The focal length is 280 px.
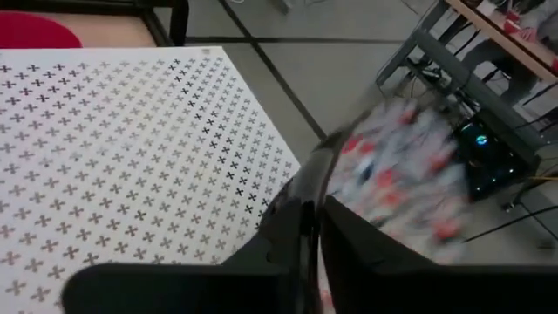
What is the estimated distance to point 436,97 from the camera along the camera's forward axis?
2344mm

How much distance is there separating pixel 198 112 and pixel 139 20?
14.48 inches

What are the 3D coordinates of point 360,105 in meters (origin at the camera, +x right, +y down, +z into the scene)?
(0.627, -0.419, 2.205)

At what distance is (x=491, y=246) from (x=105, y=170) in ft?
6.989

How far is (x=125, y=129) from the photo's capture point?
0.714 feet

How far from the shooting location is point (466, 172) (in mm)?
1863

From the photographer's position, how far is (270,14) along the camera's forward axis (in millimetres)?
2525

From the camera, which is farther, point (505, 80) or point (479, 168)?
point (505, 80)

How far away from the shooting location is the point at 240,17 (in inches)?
90.28

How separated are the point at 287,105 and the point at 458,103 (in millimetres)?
1402

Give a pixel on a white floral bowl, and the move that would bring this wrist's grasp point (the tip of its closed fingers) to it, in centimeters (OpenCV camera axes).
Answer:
(401,174), offset (6.0, -0.9, 5.6)

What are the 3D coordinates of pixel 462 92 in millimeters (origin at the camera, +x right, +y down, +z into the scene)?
(1367, -494, 2101)

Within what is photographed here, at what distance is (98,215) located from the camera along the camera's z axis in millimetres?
176

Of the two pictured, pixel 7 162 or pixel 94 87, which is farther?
pixel 94 87

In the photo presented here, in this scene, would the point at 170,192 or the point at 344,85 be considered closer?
the point at 170,192

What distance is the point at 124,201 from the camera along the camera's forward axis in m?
0.187

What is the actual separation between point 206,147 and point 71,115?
10.0cm

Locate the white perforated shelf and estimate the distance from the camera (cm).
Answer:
[122, 148], 20.8 cm

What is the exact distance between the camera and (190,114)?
0.251 m
